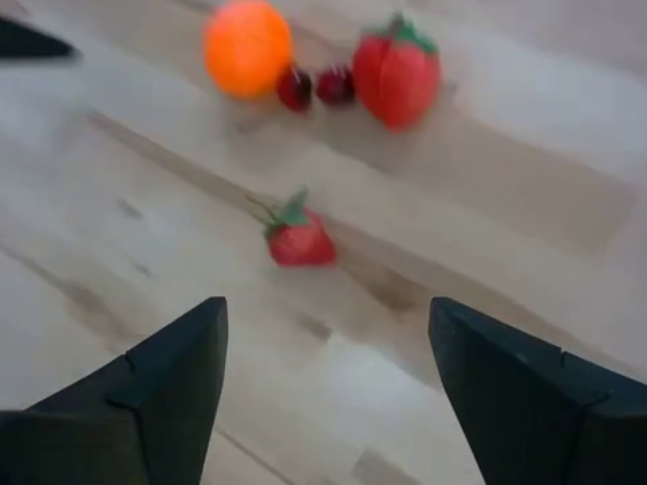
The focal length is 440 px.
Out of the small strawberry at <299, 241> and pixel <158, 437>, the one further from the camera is the small strawberry at <299, 241>.
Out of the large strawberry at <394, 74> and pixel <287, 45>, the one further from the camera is pixel <287, 45>.
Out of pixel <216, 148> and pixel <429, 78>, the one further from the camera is pixel <216, 148>.
